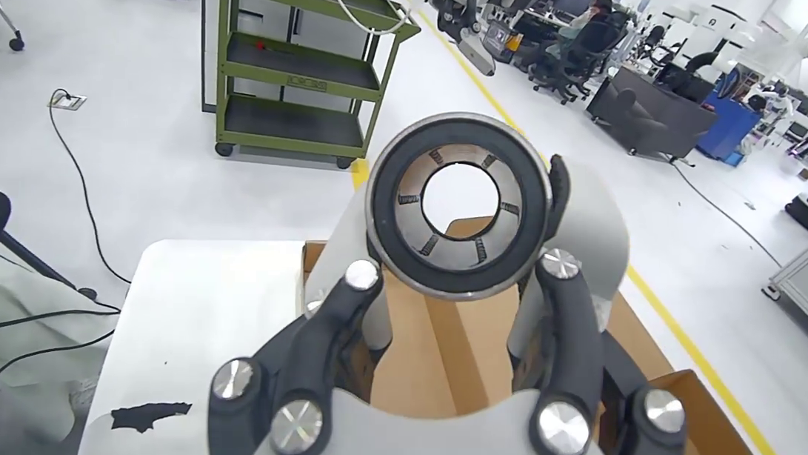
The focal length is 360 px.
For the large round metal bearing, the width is 0.05 m.
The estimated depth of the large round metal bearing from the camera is 0.10 m.
